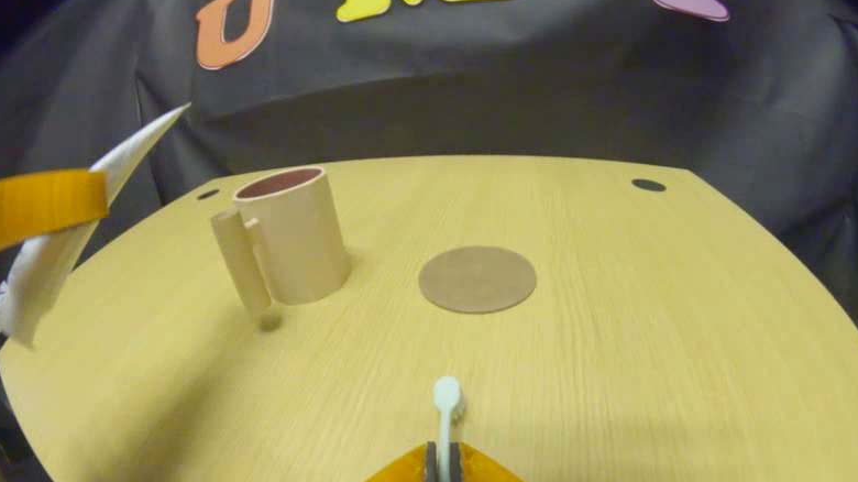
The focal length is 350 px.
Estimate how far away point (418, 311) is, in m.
0.259
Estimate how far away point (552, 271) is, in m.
0.290
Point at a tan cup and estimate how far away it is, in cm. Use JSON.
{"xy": [277, 233], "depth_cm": 23.6}
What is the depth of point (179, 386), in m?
0.203
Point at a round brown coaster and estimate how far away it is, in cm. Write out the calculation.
Location: (477, 277)
Endpoints: (419, 279), (536, 279)
Size in pixels = 536 - 419 = 117 px
True size ~ 9.6 cm
Depth = focal length * true size / size in pixels = 350 * 9.6 / 117 = 28.7 cm
